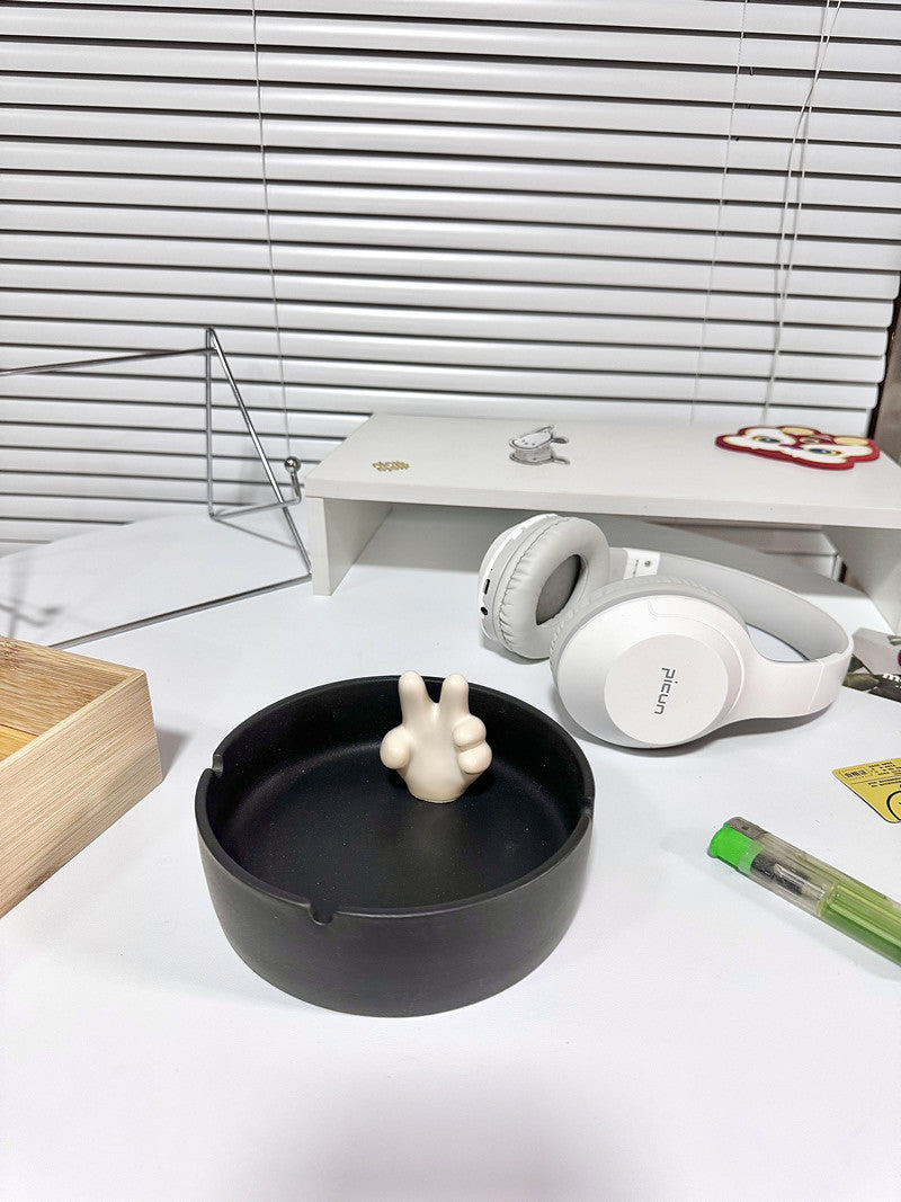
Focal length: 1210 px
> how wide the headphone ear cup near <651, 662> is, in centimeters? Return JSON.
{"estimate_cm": 7.9}
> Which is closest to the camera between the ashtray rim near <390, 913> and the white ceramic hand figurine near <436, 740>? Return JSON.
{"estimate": "ashtray rim"}
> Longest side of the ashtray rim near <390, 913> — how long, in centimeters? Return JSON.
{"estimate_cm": 12.8}
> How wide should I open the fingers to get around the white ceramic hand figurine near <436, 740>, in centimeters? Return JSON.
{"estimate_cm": 4.0}
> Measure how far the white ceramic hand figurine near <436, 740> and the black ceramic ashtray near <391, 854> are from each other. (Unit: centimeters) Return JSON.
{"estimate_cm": 4.8}
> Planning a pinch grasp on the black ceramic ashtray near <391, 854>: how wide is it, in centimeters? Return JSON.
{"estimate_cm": 13.7}
